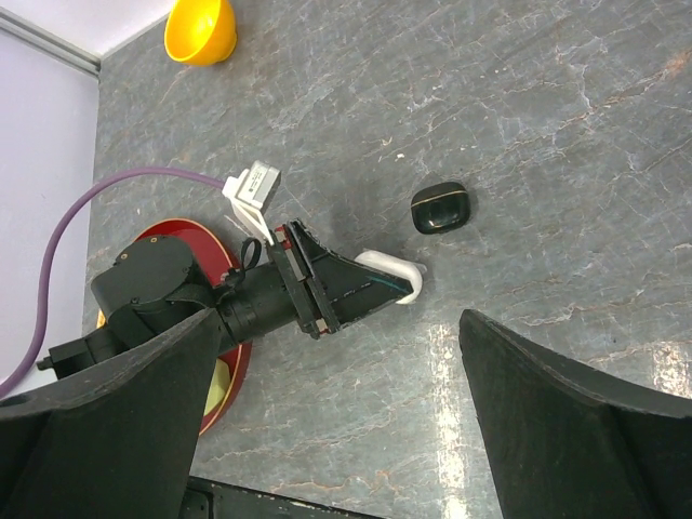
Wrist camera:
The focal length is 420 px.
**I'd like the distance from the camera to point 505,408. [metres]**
0.108m

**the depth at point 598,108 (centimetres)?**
34.3cm

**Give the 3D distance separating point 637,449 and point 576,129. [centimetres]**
35.4cm

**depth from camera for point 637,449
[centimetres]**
6.0cm

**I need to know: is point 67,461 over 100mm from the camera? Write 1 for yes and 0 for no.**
0

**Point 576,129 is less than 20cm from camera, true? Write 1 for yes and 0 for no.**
0

